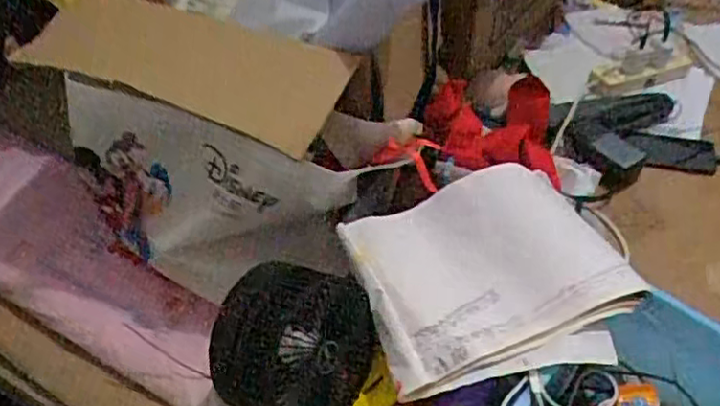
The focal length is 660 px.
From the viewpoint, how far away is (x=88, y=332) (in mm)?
819

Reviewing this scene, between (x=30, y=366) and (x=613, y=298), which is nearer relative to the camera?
(x=613, y=298)

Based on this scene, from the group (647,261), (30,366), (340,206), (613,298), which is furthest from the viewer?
(647,261)

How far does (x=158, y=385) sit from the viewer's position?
78.2cm

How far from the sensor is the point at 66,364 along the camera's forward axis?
0.828m

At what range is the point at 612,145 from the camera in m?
1.080

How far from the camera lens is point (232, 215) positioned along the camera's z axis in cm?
75.3

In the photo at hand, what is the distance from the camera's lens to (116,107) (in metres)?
0.743

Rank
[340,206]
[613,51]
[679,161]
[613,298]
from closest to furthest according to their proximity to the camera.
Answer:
[613,298]
[340,206]
[679,161]
[613,51]

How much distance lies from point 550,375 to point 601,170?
0.500 meters

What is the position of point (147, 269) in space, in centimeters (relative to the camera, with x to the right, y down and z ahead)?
(-27.1, 8.5, 84.6)

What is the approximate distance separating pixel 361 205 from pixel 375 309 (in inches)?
5.38

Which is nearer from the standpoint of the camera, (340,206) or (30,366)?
(340,206)

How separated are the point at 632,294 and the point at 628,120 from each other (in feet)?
1.794

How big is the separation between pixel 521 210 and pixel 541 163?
14.05 inches

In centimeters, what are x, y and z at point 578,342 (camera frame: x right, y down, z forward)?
(21.7, 13.8, 65.7)

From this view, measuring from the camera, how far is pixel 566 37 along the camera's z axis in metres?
1.404

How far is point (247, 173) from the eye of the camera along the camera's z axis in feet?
2.377

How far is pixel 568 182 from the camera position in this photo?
100.5cm

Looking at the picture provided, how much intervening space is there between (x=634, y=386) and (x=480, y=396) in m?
0.185

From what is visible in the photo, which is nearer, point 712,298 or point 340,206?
point 340,206

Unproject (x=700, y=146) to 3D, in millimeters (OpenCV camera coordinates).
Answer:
(597, -98, 1163)

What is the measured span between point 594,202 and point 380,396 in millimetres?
498
